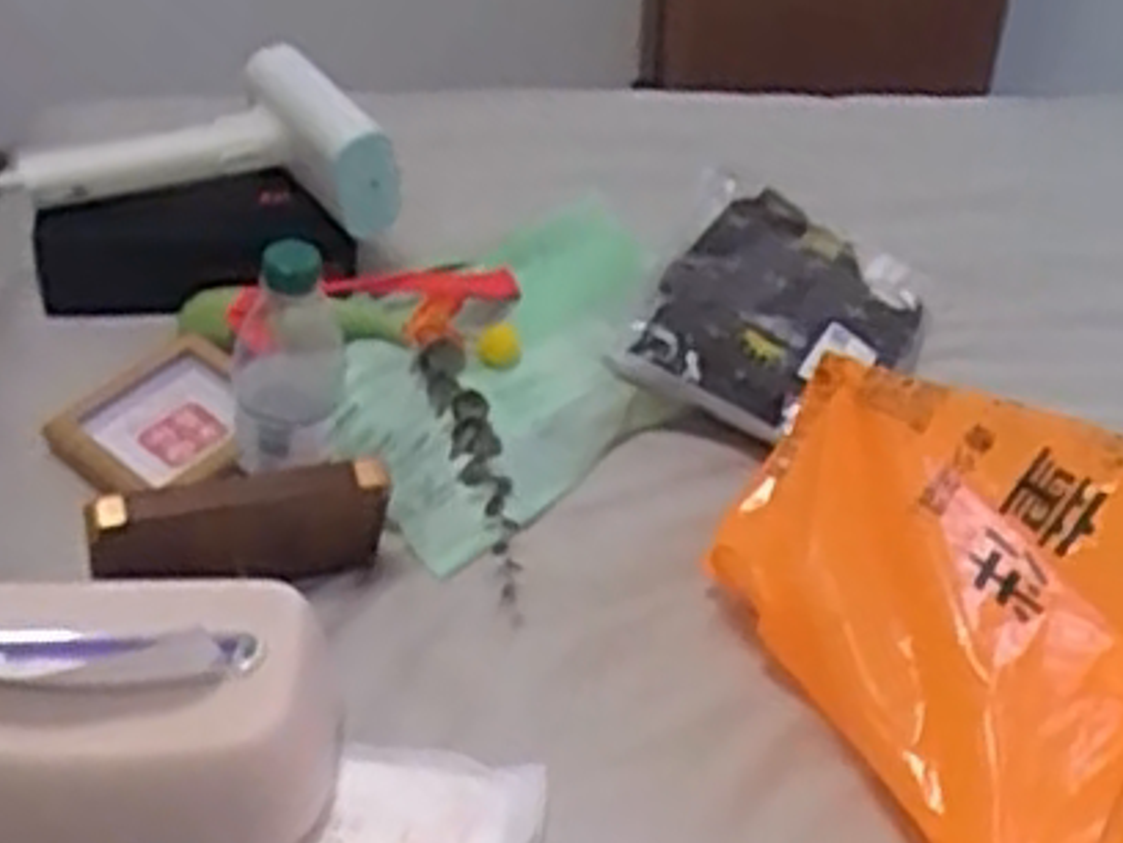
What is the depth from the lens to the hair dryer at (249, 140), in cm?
109.5
